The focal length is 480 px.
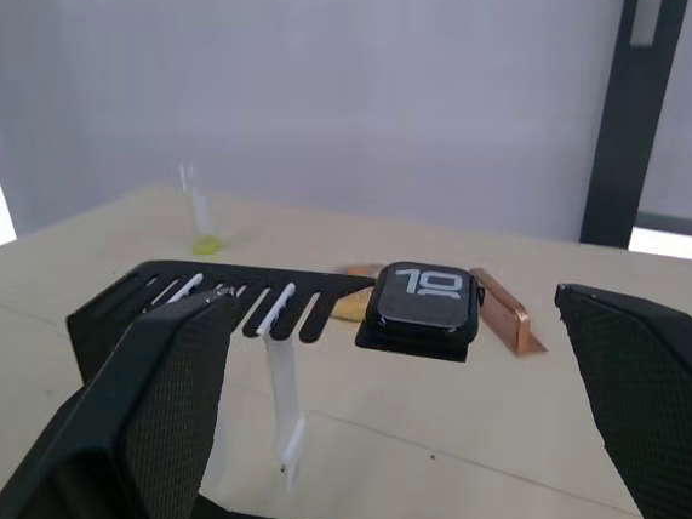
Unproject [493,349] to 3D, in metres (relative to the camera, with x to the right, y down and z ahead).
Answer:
(0.131, 0.080, 0.424)

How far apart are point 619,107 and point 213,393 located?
0.78m

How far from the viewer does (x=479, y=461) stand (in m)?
0.32

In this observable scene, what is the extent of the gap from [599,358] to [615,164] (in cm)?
74.6

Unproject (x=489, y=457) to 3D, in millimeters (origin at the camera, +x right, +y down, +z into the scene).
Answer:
(95, 132, 317)

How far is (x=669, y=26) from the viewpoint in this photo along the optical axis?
2.042 ft

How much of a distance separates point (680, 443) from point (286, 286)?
138 mm

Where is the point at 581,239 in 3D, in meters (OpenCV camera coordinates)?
(0.388, -0.033, 0.781)

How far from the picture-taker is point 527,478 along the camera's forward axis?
0.30m

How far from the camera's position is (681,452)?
68 mm

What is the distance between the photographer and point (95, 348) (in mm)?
168

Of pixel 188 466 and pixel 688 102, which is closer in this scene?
pixel 188 466

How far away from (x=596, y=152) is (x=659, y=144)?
106 millimetres

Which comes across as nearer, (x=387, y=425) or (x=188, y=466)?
(x=188, y=466)

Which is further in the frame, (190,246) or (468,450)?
(190,246)

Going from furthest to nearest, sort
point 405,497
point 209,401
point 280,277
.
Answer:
1. point 405,497
2. point 280,277
3. point 209,401

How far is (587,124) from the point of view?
739 mm

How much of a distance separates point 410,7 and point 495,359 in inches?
24.16

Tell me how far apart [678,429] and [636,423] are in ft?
0.03

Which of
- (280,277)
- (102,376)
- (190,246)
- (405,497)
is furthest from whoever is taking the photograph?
(190,246)

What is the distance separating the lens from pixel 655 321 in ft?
0.25

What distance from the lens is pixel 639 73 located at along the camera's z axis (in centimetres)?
65.9

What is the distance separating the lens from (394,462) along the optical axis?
0.32 m
